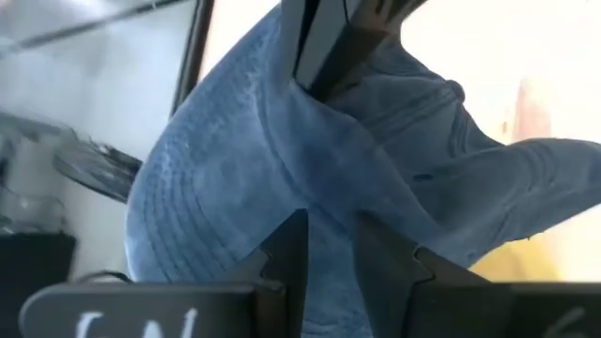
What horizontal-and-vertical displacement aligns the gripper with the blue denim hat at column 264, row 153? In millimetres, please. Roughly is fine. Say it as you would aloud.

Left: twenty-four millimetres, up: twenty-four millimetres

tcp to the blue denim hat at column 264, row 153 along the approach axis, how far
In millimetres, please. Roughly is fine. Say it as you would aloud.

Nine millimetres

